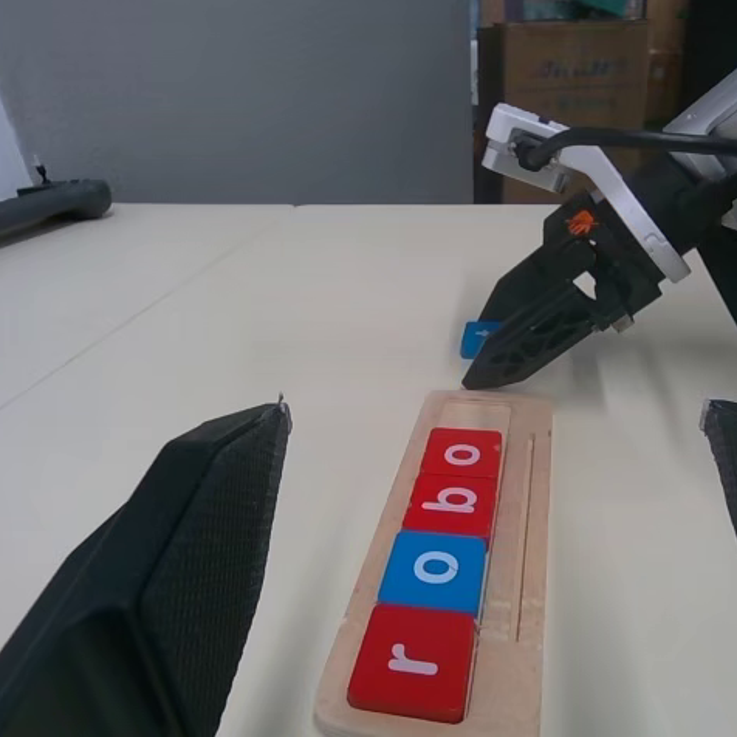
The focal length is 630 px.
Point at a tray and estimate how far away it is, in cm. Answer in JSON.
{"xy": [514, 606], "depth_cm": 17.3}
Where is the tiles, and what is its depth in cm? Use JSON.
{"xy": [435, 570], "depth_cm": 18.0}
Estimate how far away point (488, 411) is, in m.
0.26
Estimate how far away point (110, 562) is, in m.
0.06
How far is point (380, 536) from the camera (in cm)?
19.8
